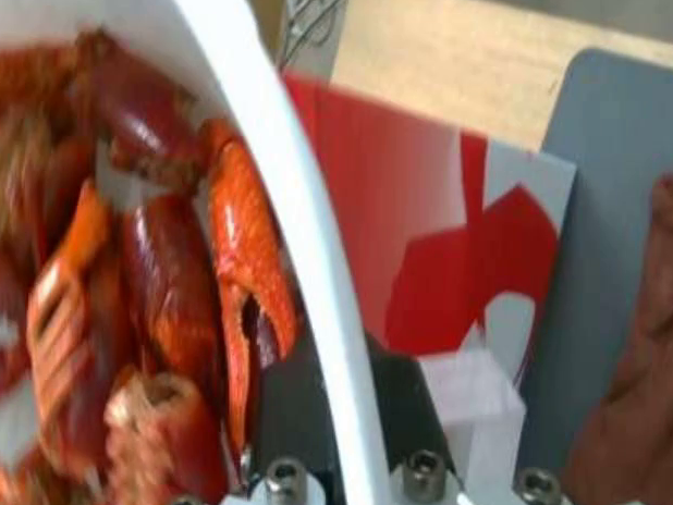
- Judge whether the shrimp at pixel (122, 290) lies more than 70 mm away from the camera. True or false?
- true
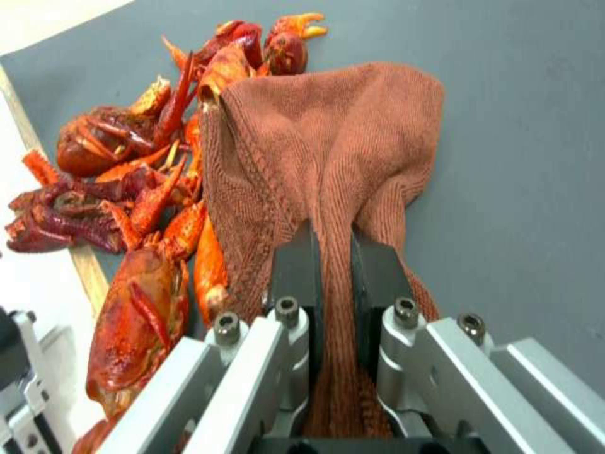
- Judge whether the towel at pixel (328, 144) lies more than 60 mm away from the camera. True or false?
- true
